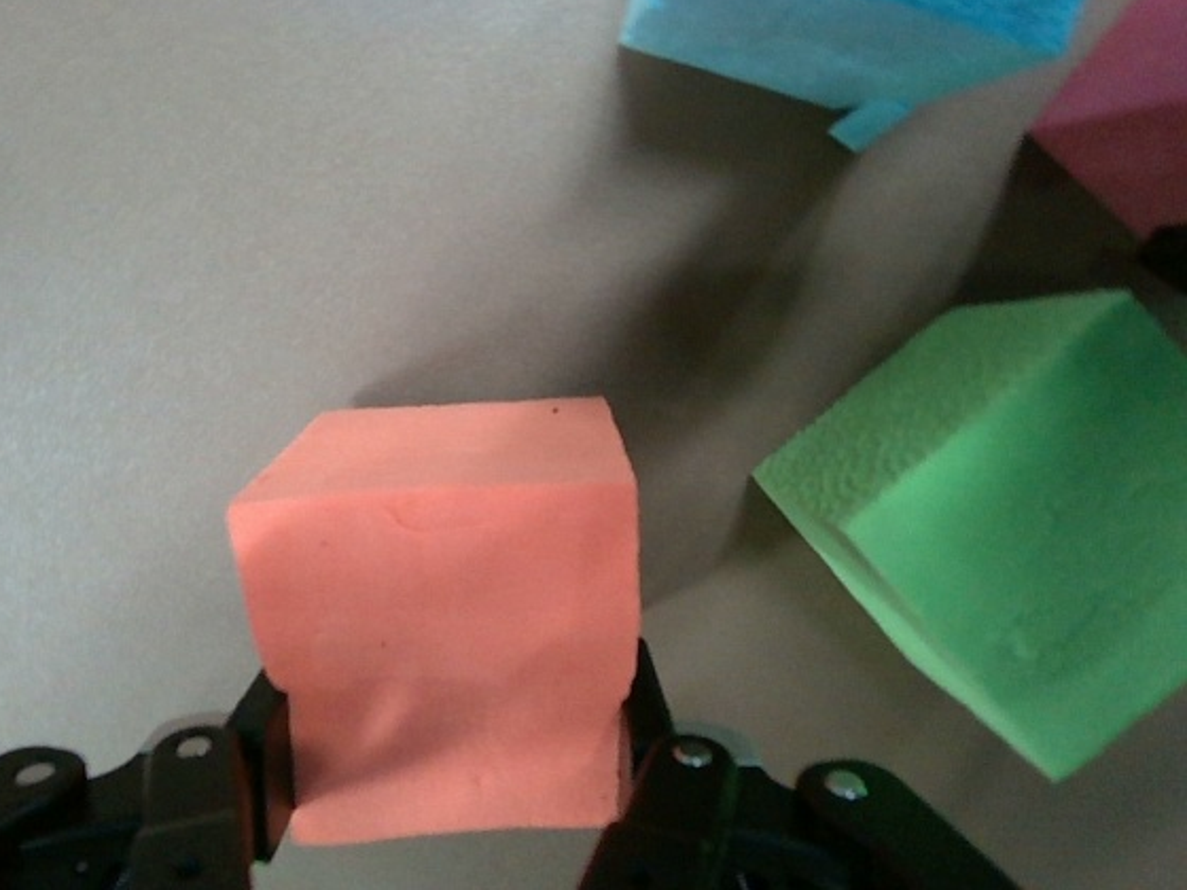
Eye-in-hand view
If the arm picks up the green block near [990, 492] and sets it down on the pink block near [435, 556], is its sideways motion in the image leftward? yes
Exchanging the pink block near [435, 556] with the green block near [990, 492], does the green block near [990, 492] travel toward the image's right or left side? left
